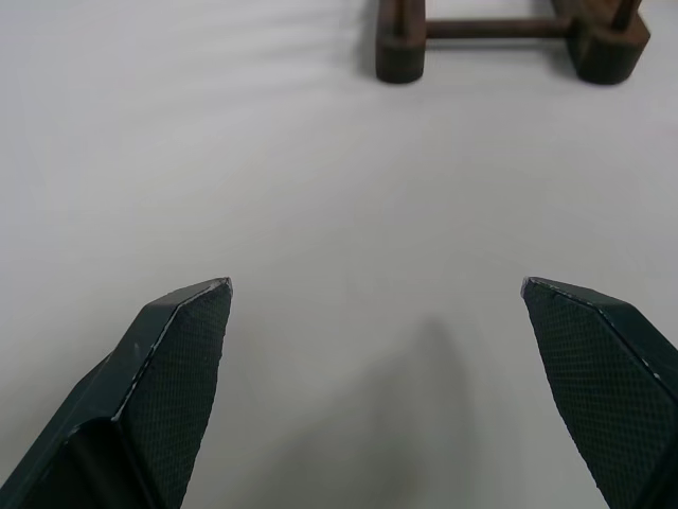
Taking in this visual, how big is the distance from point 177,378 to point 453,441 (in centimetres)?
7.4

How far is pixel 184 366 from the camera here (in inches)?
2.87

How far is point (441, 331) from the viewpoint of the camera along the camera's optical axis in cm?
12.9

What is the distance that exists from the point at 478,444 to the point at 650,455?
5.0cm

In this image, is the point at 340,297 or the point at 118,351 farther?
the point at 340,297

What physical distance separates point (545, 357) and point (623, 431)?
27 millimetres

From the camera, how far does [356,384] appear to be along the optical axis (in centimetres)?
12.1

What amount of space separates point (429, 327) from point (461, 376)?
1.8 centimetres

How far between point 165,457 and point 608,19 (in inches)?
9.62

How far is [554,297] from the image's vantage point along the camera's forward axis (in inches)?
3.43

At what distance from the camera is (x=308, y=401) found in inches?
4.62

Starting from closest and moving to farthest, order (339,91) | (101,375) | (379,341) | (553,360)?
(101,375)
(553,360)
(379,341)
(339,91)

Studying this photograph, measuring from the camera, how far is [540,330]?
0.308ft

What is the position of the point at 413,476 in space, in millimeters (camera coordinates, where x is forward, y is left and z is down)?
(104, -19, 55)

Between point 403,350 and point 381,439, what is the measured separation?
0.088 ft

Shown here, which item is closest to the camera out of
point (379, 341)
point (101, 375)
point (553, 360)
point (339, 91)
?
point (101, 375)

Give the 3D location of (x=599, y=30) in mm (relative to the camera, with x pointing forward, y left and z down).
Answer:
(189, -119, -104)

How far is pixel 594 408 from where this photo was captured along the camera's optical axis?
73 mm

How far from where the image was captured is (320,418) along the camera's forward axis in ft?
0.376

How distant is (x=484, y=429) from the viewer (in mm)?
108

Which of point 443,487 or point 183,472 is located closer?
point 183,472

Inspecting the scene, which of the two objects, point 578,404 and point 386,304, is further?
point 386,304

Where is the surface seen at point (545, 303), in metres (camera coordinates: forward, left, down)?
(0.091, -0.045, 0.010)
